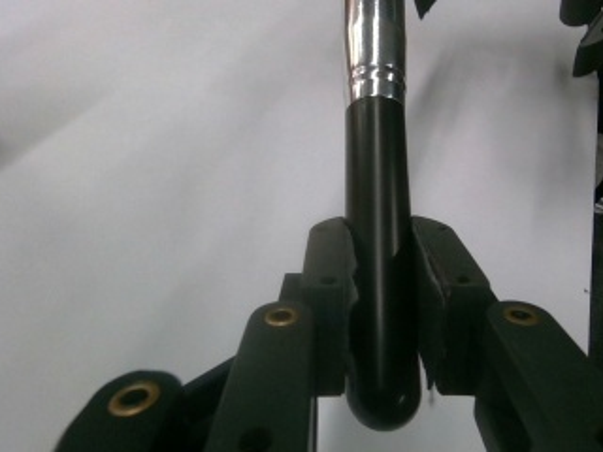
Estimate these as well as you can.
> How far away does the black handle at 377,189 sit from the point where this was shot, in centimeters?
around 9.5 centimetres
> camera to the spot at 42,417 distance pls
(in centimeters)
around 14.0 centimetres
> Is the spot at 228,63 further away from the camera than the spot at 2,402? Return a boolean.
true
> What's the straight distance from the black handle at 377,189 over to the spot at 530,281, in centimeters?
around 13.9 centimetres
> Give me the depth of the spot at 530,281. (in centimeters)
around 19.0 centimetres
> farther from camera: the spot at 112,51 or the spot at 449,366?
the spot at 112,51
> What's the camera depth reading for the spot at 287,51, in centimeters?
around 29.7 centimetres
> How far is the spot at 2,402 to the spot at 228,63, in centimeters?
around 22.1 centimetres
